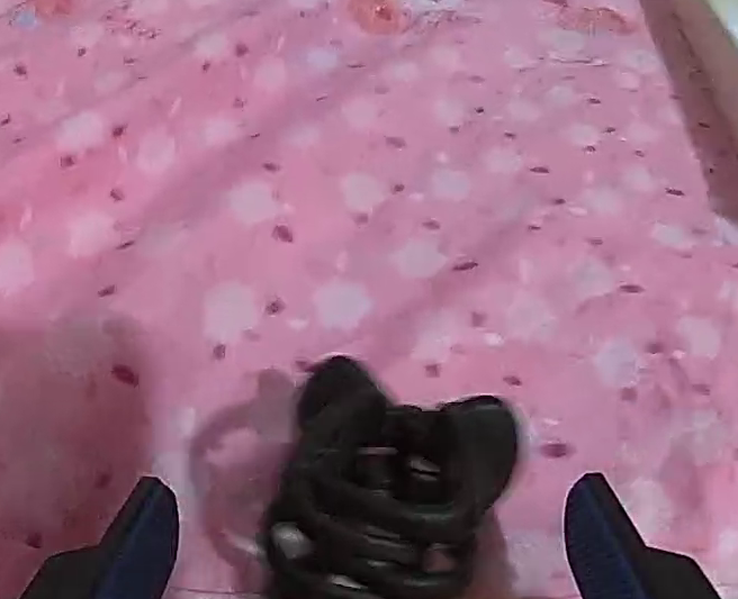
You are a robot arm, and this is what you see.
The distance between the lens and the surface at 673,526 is 14.0 centimeters.
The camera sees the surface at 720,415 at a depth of 16.3 centimeters.
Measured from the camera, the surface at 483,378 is 16.6 centimeters away.
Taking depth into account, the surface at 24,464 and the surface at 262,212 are 10.0 centimeters apart.
